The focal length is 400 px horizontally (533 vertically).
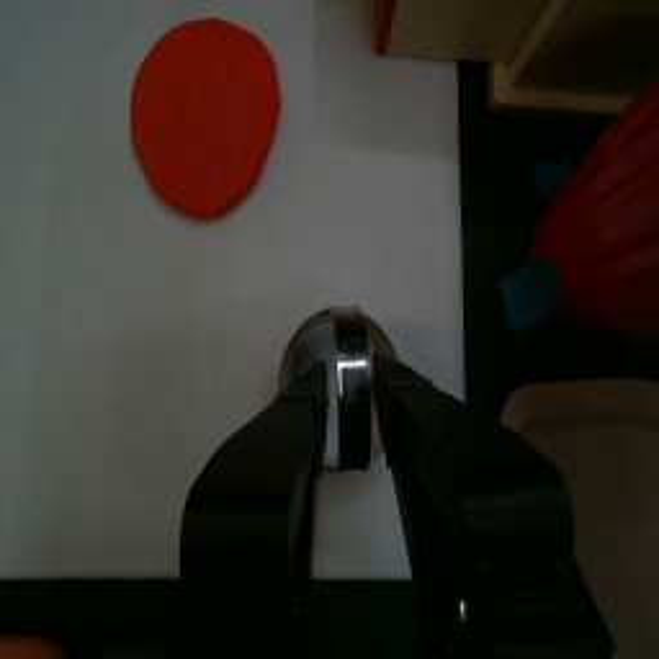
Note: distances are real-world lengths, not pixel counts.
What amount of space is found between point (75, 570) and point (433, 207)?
0.22 m

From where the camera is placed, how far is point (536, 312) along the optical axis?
0.21m

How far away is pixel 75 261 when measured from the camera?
0.659 ft

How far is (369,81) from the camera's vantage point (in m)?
0.22

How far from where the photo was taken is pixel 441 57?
8.56 inches

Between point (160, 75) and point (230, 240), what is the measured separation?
0.07 m

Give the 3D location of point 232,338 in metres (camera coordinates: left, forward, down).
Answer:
(0.047, 0.201, 0.003)

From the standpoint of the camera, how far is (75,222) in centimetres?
20.3

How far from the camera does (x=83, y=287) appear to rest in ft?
0.66

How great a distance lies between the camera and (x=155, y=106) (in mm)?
203

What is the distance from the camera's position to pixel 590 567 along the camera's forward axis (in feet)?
0.66

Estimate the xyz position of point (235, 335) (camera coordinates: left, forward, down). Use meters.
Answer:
(0.046, 0.201, 0.002)

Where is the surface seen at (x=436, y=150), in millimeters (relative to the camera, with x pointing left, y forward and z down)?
(-59, 216, -72)

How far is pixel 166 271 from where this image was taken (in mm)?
202

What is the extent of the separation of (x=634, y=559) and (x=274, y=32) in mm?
279

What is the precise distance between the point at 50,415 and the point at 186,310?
0.246 feet

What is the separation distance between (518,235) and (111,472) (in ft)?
0.74

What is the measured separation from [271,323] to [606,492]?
7.19 inches
